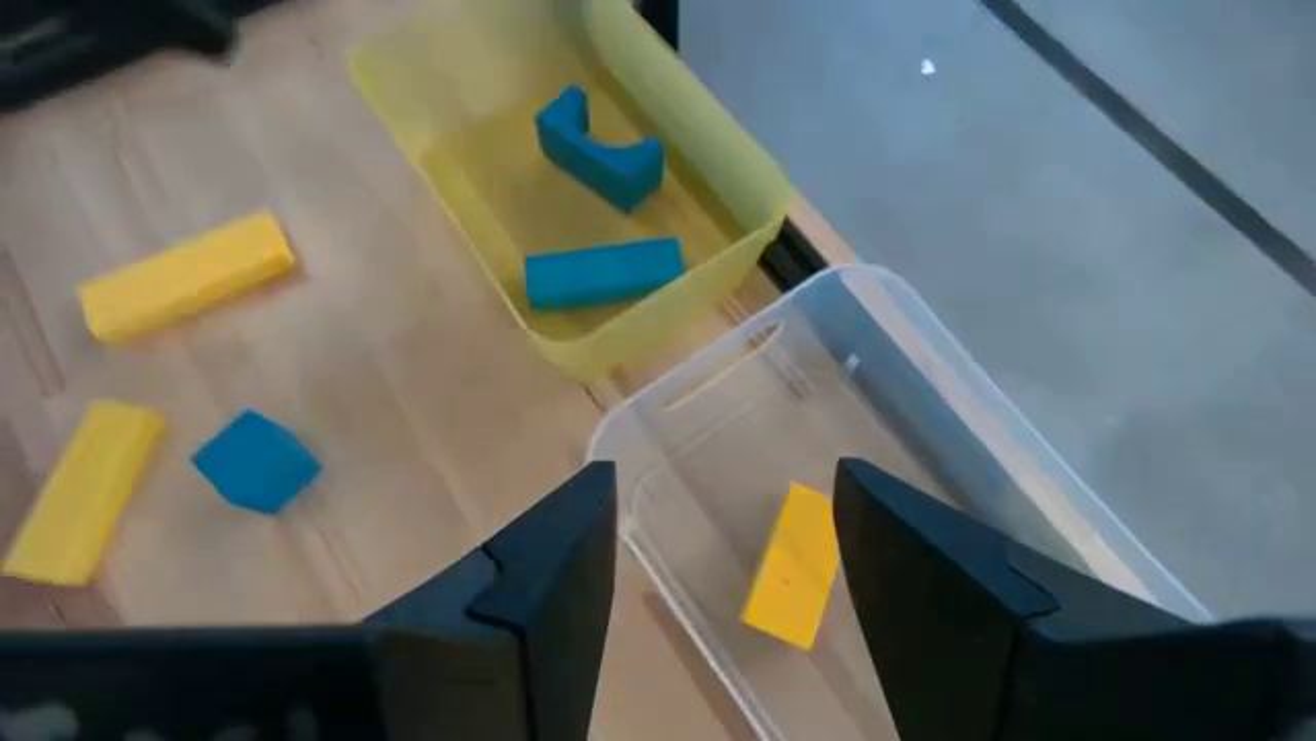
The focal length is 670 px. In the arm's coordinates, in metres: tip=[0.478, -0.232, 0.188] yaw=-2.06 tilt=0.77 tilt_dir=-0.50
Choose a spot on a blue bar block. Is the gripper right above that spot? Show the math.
Blue bar block: at (605, 274)
Going straight down, the gripper lands at: (692, 596)
Error right in the image ≈ -0.040 m
Error up in the image ≈ 0.146 m
Image right, in the arm's axes = (cos(yaw), sin(yaw)) = (cos(-2.06), sin(-2.06)) = (-0.470, -0.883)
Image up, in the arm's axes = (-sin(yaw), cos(yaw)) = (0.883, -0.470)
Move = error right * image right + error up * image up = -0.040 * (-0.470, -0.883) + 0.146 * (0.883, -0.470) = (0.148, -0.033) m
Target = tip + move = (0.478, -0.232) + (0.148, -0.033) = (0.626, -0.265) m
Length of the move = sqrt(0.148^2 + (-0.033)^2) = 0.152 m
Lined up (within 0.02 m)? 0.152 >= 0.02, so no
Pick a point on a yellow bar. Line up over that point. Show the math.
Yellow bar: at (56, 548)
Going straight down, the gripper lands at: (692, 596)
Error right in the image ≈ -0.259 m
Error up in the image ≈ 0.015 m
Image right, in the arm's axes = (cos(yaw), sin(yaw)) = (cos(-2.06), sin(-2.06)) = (-0.470, -0.883)
Image up, in the arm's axes = (-sin(yaw), cos(yaw)) = (0.883, -0.470)
Move = error right * image right + error up * image up = -0.259 * (-0.470, -0.883) + 0.015 * (0.883, -0.470) = (0.135, 0.222) m
Target = tip + move = (0.478, -0.232) + (0.135, 0.222) = (0.613, -0.010) m
Length of the move = sqrt(0.135^2 + 0.222^2) = 0.260 m
Already lined up (within 0.02 m)? 0.260 >= 0.02, so no
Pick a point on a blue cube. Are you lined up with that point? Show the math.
Blue cube: at (253, 462)
Going straight down, the gripper lands at: (692, 596)
Error right in the image ≈ -0.181 m
Error up in the image ≈ 0.048 m
Image right, in the arm's axes = (cos(yaw), sin(yaw)) = (cos(-2.06), sin(-2.06)) = (-0.470, -0.883)
Image up, in the arm's axes = (-sin(yaw), cos(yaw)) = (0.883, -0.470)
Move = error right * image right + error up * image up = -0.181 * (-0.470, -0.883) + 0.048 * (0.883, -0.470) = (0.127, 0.137) m
Target = tip + move = (0.478, -0.232) + (0.127, 0.137) = (0.605, -0.095) m
Length of the move = sqrt(0.127^2 + 0.137^2) = 0.187 m
Lined up (within 0.02 m)? 0.187 >= 0.02, so no
